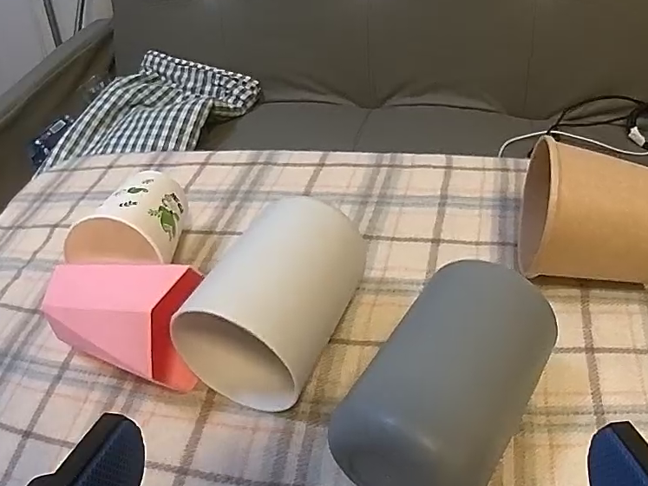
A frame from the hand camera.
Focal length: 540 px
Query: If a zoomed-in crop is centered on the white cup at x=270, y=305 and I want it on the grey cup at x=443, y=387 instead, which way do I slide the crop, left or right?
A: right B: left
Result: A: right
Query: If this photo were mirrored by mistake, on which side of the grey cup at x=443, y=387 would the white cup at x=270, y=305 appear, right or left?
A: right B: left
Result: A: right
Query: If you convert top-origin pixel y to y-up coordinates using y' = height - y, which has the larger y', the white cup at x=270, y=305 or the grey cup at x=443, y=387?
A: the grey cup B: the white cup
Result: B: the white cup
